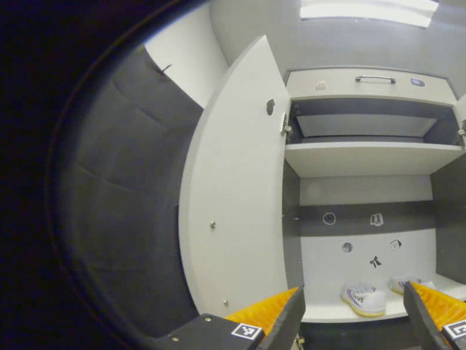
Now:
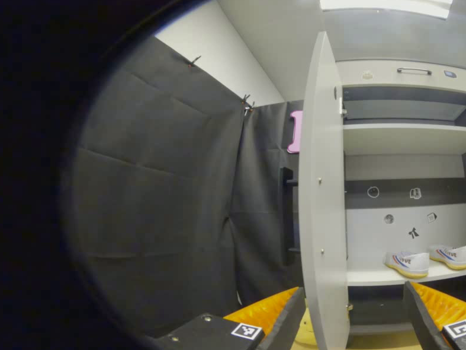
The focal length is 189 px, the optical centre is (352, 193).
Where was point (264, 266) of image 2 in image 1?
hidden
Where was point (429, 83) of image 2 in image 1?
[392, 93]
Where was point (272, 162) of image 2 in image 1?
hidden
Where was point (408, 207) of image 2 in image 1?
[369, 235]
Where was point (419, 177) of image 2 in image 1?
[382, 201]
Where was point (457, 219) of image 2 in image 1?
[424, 246]
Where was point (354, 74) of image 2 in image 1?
[306, 85]
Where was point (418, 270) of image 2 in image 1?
[372, 310]
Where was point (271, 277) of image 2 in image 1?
hidden
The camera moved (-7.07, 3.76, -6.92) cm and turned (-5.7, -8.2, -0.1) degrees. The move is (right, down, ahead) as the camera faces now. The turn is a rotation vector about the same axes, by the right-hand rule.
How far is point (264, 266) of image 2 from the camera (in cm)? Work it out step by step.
Match in image 1: hidden, so can't triangulate
Depth ~ 90.9 cm
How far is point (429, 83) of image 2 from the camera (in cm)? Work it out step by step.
Match in image 1: (392, 93)
Lens distortion: too large to triangulate
Depth ~ 47.9 cm
